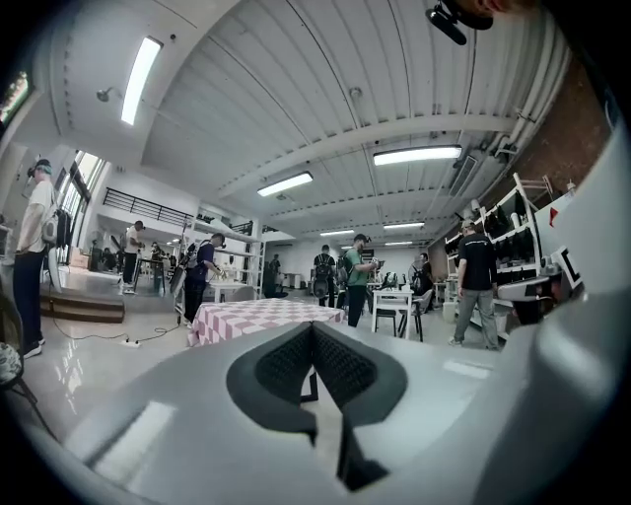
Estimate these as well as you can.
**Need the closer of the surface at [231, 161] and the surface at [292, 132] to the camera. Answer in a sentence.**
From the camera's viewpoint, the closer of the surface at [231, 161] and the surface at [292, 132] is the surface at [292, 132].

**Give me the range from the camera to the surface at [352, 126]. Answer in a sentence.**
The camera's distance to the surface at [352, 126] comes out to 163cm.

**Is the surface at [175, 281] nearer the camera than the surface at [231, 170] is?**
Yes

